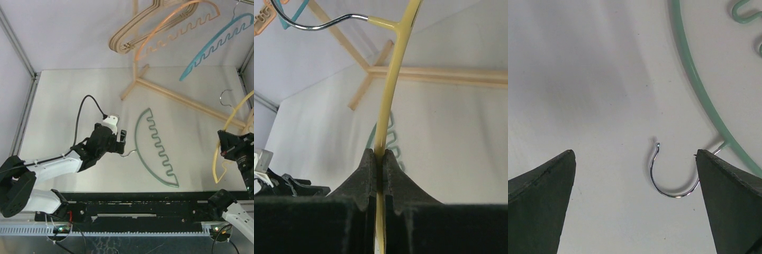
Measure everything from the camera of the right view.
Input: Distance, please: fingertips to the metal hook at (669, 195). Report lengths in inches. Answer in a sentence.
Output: Measured at the fingertips, my distance to the metal hook at (669, 195) is 3.3 in.
